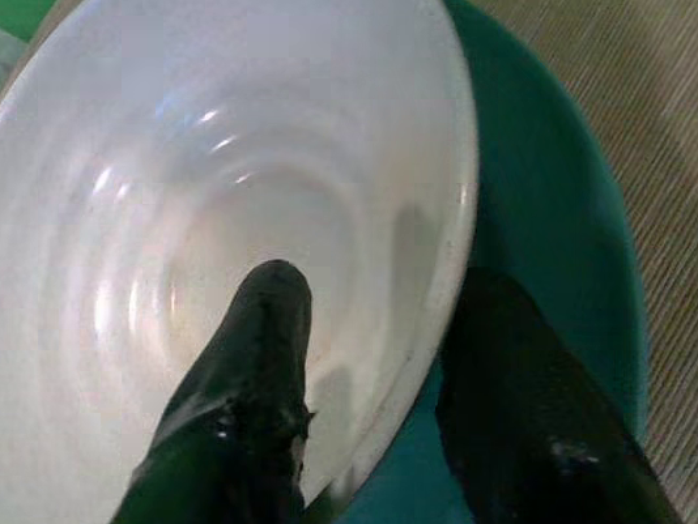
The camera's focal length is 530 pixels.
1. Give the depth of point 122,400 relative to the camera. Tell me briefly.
0.158 metres or so.
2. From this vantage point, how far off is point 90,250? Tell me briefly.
Point 90,250 sits about 0.169 metres away.
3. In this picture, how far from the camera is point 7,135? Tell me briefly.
Maybe 0.149 metres.
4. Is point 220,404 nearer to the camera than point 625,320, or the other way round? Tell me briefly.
Point 220,404 is closer.
